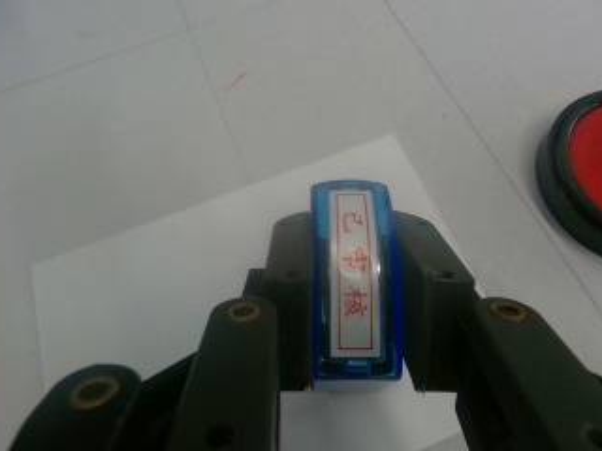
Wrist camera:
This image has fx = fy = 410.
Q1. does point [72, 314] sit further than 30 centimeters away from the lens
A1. no

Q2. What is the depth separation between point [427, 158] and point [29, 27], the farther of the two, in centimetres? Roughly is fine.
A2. ~5 centimeters

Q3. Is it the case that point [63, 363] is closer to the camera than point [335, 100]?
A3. yes

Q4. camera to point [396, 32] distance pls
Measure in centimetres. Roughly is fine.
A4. ~19 centimeters

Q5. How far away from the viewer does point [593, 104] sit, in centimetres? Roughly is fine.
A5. ~15 centimeters

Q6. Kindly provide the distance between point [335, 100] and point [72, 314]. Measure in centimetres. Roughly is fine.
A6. ~13 centimeters

